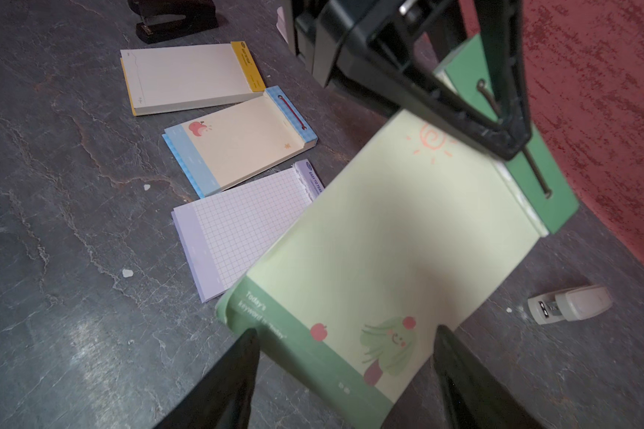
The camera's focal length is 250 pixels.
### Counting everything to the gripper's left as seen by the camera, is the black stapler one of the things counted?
yes

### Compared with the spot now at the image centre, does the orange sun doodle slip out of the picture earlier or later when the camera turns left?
earlier

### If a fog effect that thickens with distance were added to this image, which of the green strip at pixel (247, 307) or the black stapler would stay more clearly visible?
the green strip

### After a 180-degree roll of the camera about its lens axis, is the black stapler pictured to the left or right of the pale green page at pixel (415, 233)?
right

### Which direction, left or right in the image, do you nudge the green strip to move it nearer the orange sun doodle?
right

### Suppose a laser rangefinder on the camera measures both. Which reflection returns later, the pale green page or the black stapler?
the black stapler

